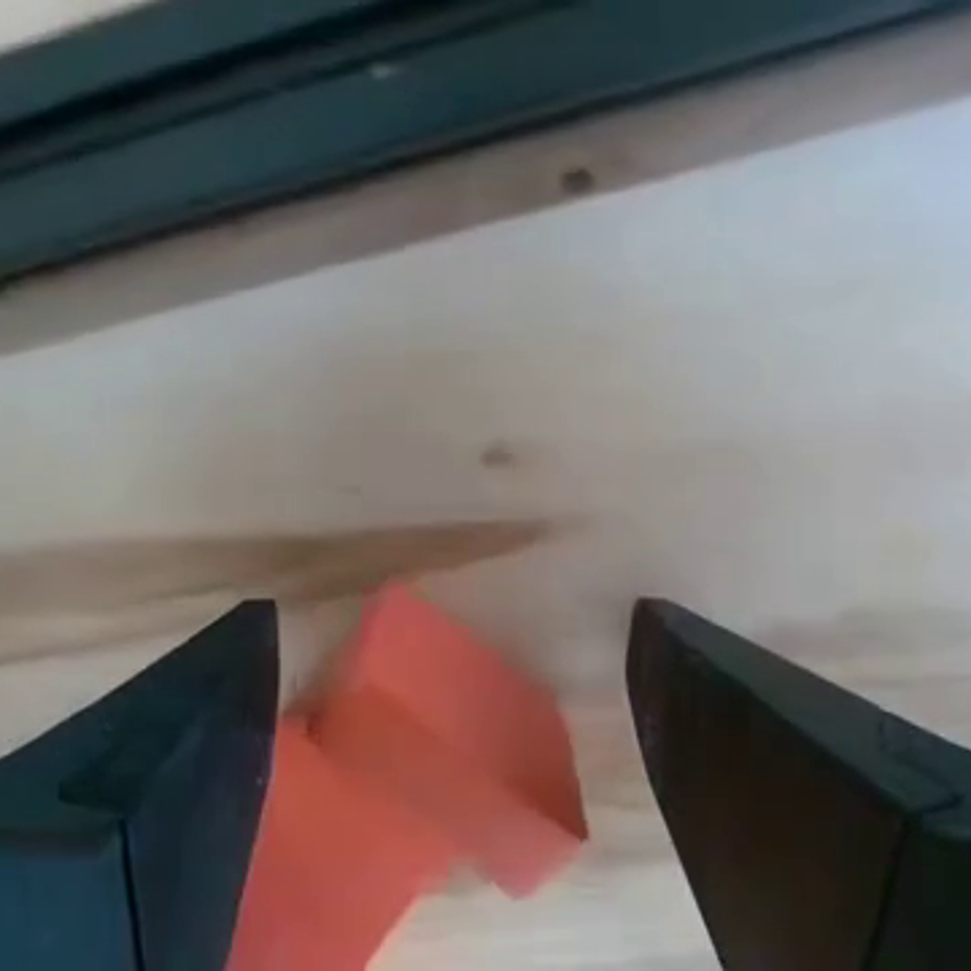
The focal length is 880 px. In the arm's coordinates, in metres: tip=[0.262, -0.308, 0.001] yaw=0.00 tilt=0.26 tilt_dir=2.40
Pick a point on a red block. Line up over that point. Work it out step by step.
Red block: at (400, 772)
Spot straight below the gripper: (460, 640)
Offset right in the image ~ -0.006 m
Offset up in the image ~ -0.012 m
Image right, in the arm's axes = (cos(yaw), sin(yaw)) = (cos(0.00), sin(0.00)) = (1.000, 0.000)
Image up, in the arm's axes = (-sin(yaw), cos(yaw)) = (0.000, 1.000)
Move = offset right * image right + offset up * image up = -0.006 * (1.000, 0.000) + (-0.012) * (0.000, 1.000) = (-0.006, -0.012) m
Target = tip + move = (0.262, -0.308) + (-0.006, -0.012) = (0.256, -0.320) m
Distance to move = sqrt((-0.006)**2 + (-0.012)**2) = 0.013 m
Lined up before moving (within 0.02 m)? 0.013 < 0.02, so yes
